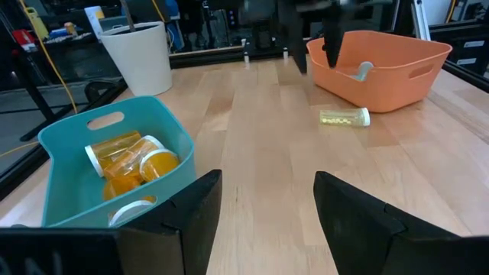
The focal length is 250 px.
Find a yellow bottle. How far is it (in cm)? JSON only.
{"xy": [160, 161], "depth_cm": 29.3}
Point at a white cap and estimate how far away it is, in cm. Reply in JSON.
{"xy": [138, 205], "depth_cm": 20.6}
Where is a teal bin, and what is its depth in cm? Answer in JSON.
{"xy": [63, 141], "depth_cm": 32.3}
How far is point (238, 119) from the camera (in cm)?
44.2
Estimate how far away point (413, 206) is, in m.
0.25
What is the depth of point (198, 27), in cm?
322.7
